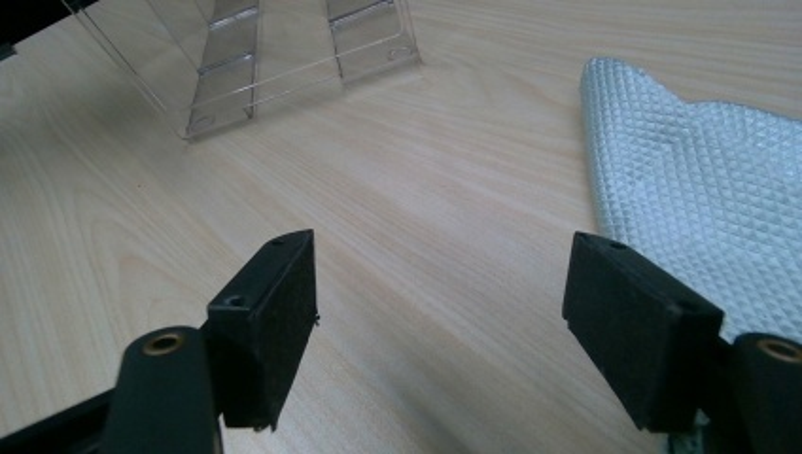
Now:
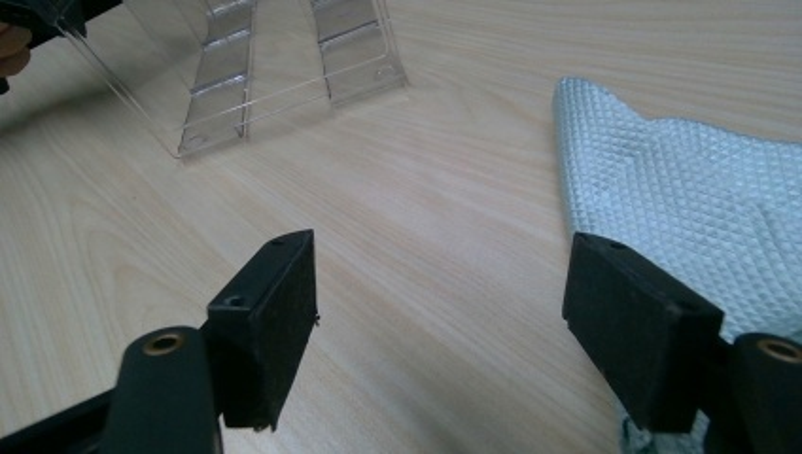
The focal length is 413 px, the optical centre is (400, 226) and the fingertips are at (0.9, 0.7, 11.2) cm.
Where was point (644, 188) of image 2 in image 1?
[684, 178]
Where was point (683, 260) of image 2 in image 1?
[728, 256]
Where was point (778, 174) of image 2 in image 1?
out of view
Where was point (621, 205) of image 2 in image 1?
[658, 196]
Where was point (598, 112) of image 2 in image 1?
[633, 95]
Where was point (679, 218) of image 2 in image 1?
[724, 210]
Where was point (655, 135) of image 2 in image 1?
[696, 120]
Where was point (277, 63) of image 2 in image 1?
[285, 43]
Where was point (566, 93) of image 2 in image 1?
[596, 75]
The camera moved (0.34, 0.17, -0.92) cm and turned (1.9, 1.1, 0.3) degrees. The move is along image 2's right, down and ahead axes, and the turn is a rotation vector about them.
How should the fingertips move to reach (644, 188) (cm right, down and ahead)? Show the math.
Same point in image 1: (684, 178)
Lens distortion: small
Corrected for the turn = (684, 178) rotated by (-1.9, -1.1, -0.3) degrees = (671, 191)
Shift in x = 671 - 644 = 27 px
Pixels from centre = 671 - 400 = 271 px
Depth = (focal length * move right - pixels from centre * move ahead) / shift = (413 * 0.34 - 271 * (-0.92)) / 27 = (140.42 - (-249.32)) / 27 = 389.74 / 27 = 14.4 cm
Right of the camera = (x - centre x) * depth / focal length = (644 - 400) * 14.4 / 413 = 8.5 cm
Down from the camera = (y - centre y) * depth / focal length = (188 - 226) * 14.4 / 413 = -1.3 cm
Offset = (right, down, depth) - fingertips = (8.5, -1.3, 14.4) - (0.9, 0.7, 11.2) = (7.6, -2.0, 3.2) cm
Is that point where the fingertips would close? no
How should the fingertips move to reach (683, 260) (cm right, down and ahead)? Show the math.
Same point in image 1: (728, 256)
Lens distortion: small
Corrected for the turn = (728, 256) rotated by (-1.9, -1.1, -0.3) degrees = (716, 268)
Shift in x = 716 - 683 = 33 px
Pixels from centre = 716 - 400 = 316 px
Depth = (focal length * move right - pixels from centre * move ahead) / shift = (413 * 0.34 - 316 * (-0.92)) / 33 = (140.42 - (-290.72)) / 33 = 431.14 / 33 = 13.1 cm
Right of the camera = (x - centre x) * depth / focal length = (683 - 400) * 13.1 / 413 = 9.0 cm
Down from the camera = (y - centre y) * depth / focal length = (260 - 226) * 13.1 / 413 = 1.1 cm
Offset = (right, down, depth) - fingertips = (9.0, 1.1, 13.1) - (0.9, 0.7, 11.2) = (8.1, 0.4, 1.9) cm
Is that point where the fingertips would close? no
